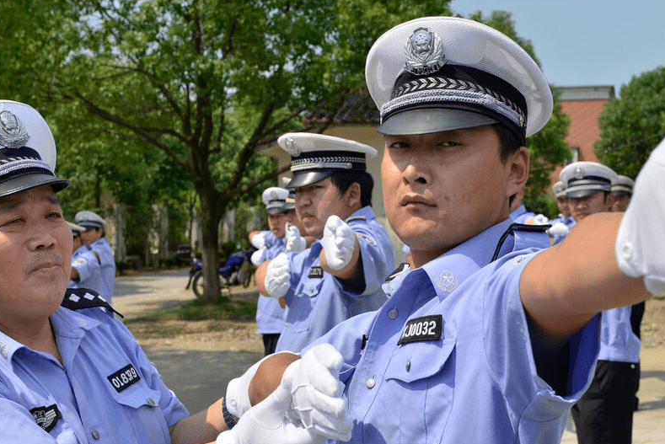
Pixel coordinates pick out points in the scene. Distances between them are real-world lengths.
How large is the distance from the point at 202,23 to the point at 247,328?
18.7 ft

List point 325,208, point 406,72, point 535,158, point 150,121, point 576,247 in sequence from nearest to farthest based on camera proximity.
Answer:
point 576,247
point 406,72
point 325,208
point 150,121
point 535,158

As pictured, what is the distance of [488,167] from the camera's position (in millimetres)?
1552

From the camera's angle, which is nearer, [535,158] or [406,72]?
[406,72]

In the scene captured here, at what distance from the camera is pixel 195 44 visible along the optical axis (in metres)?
13.1

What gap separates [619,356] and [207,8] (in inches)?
396

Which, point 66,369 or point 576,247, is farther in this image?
point 66,369

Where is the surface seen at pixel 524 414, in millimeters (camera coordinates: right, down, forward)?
(376, 376, 1318)

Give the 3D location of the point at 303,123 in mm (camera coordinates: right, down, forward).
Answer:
(-680, -2290, 15992)

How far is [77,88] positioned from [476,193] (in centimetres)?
1298

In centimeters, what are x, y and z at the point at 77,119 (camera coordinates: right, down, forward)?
(-512, -207, 1401)

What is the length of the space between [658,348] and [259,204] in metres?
19.2

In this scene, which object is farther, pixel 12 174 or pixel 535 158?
pixel 535 158

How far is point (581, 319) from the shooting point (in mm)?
1179

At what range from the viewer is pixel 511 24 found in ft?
81.8

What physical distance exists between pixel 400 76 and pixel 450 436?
3.06ft

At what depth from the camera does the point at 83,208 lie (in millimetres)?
30064

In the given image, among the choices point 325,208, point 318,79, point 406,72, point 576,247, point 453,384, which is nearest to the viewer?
point 576,247

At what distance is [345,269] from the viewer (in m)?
3.24

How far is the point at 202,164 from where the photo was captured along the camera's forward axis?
1561 cm

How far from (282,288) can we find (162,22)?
958 centimetres

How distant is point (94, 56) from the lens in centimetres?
1325

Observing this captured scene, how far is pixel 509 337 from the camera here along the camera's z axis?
1.27 meters
